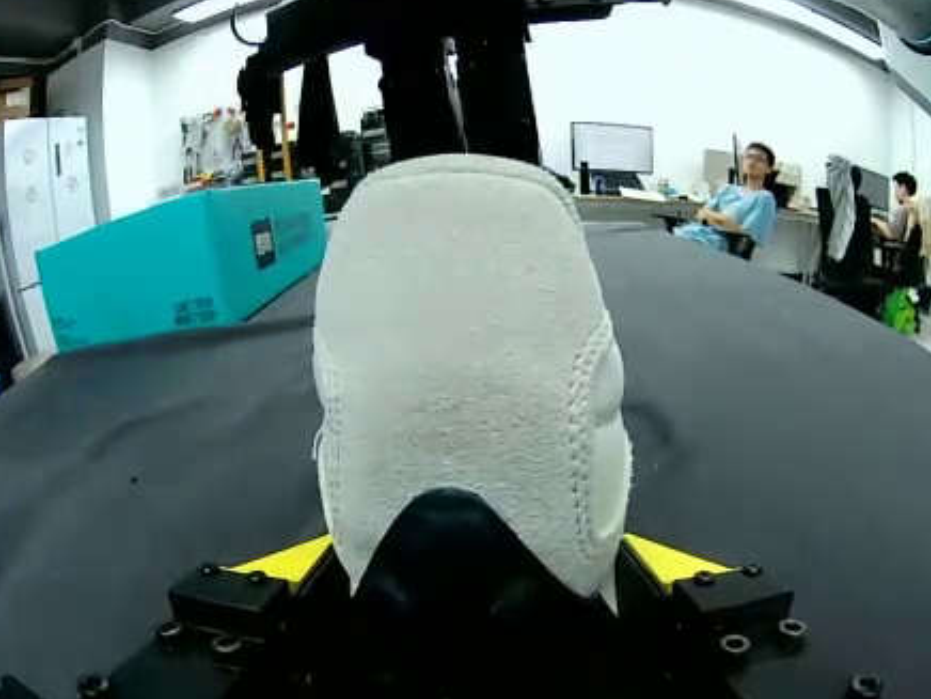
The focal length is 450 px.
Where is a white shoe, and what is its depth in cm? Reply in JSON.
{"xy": [470, 370], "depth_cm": 7.9}
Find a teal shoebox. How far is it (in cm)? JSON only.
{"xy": [199, 259], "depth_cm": 35.9}
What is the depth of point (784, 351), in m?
0.283
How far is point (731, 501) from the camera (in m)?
0.155
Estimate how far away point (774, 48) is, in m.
2.449
